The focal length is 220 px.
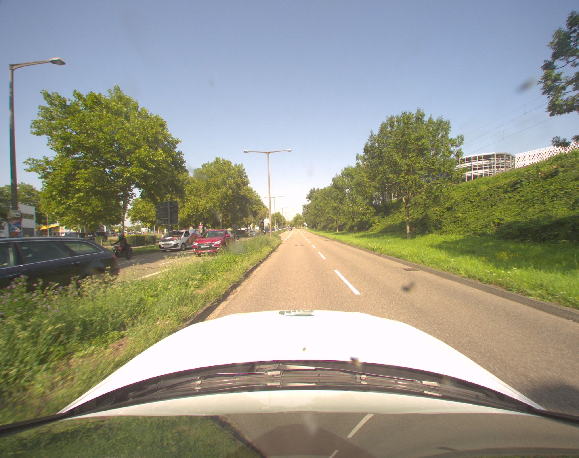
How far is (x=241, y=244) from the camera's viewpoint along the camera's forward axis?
10.1m

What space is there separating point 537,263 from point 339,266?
5.96m

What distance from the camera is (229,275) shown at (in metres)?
5.88

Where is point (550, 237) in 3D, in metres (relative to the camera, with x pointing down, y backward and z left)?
(0.41, -9.21, -10.94)

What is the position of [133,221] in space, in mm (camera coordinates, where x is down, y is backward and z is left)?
(-1125, -38278, 28218)

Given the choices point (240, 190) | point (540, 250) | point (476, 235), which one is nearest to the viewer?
point (540, 250)

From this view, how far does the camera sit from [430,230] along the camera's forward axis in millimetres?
18178

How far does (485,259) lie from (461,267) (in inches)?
81.5

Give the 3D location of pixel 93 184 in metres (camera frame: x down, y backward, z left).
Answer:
(-2.94, -15.04, 13.86)

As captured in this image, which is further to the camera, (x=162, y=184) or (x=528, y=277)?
(x=162, y=184)

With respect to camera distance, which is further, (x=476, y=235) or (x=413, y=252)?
(x=476, y=235)

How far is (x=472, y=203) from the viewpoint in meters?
18.9

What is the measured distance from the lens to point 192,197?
127 feet

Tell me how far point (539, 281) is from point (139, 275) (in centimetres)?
797

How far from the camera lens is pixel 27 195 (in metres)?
69.4

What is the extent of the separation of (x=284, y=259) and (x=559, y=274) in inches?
347

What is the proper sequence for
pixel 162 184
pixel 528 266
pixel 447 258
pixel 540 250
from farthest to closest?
pixel 162 184
pixel 540 250
pixel 447 258
pixel 528 266

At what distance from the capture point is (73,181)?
54.3 feet

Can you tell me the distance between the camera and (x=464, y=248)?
10.0 metres

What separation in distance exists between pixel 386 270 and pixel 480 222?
10.9 meters

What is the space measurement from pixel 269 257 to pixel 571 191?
15.8m

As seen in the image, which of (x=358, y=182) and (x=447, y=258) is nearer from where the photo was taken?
(x=447, y=258)

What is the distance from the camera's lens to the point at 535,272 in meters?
5.03
